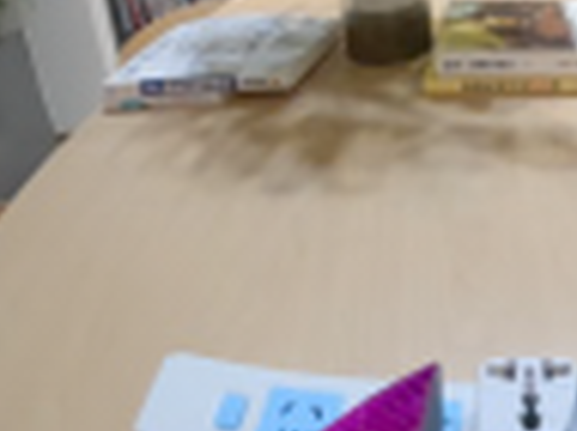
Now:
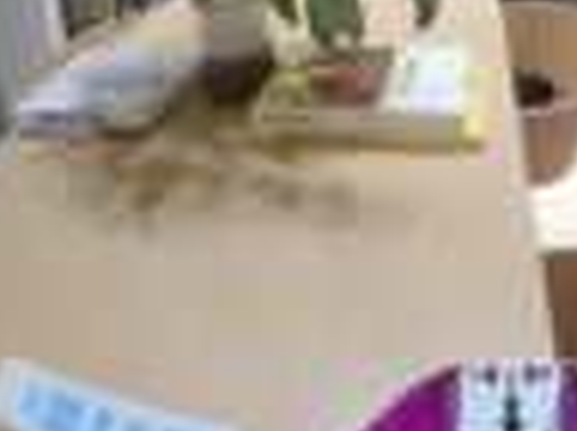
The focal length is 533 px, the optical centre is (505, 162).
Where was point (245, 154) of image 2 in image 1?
[429, 106]
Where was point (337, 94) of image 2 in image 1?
[526, 39]
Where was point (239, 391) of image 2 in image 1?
[537, 348]
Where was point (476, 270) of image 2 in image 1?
out of view
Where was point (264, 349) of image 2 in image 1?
[548, 296]
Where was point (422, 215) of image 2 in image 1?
out of view
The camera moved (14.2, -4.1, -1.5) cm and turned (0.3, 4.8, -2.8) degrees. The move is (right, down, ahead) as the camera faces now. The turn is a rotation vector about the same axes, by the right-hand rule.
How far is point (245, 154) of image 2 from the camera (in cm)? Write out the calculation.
Same point in image 1: (429, 106)
Lens distortion: too large to triangulate
Estimated depth ≈ 44.8 cm
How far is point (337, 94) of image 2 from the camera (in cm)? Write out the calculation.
Same point in image 1: (526, 39)
Lens distortion: too large to triangulate
Estimated depth ≈ 47.6 cm
